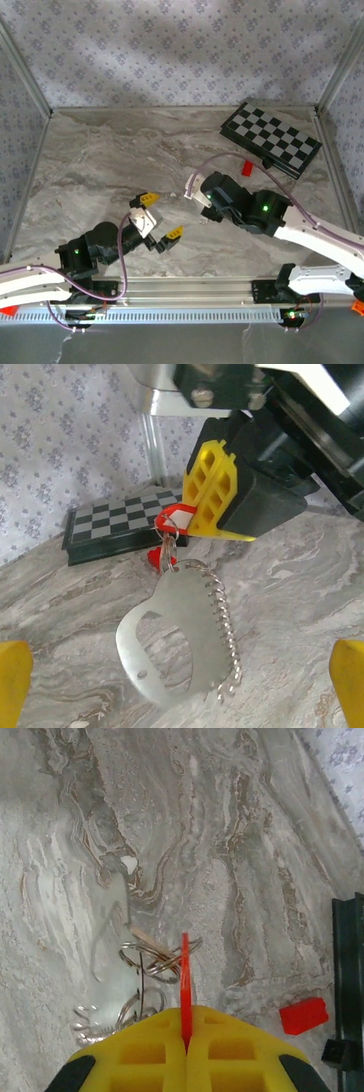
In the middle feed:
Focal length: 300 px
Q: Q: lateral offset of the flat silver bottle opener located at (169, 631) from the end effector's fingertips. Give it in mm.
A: The sideways correction needed to align the end effector with the flat silver bottle opener located at (169, 631) is 12 millimeters to the left.
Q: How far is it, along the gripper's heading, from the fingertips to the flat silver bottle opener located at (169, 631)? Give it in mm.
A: For the fingertips to be even with the flat silver bottle opener located at (169, 631), the arm must advance 258 millimeters.
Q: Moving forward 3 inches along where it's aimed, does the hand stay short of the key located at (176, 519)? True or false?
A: true
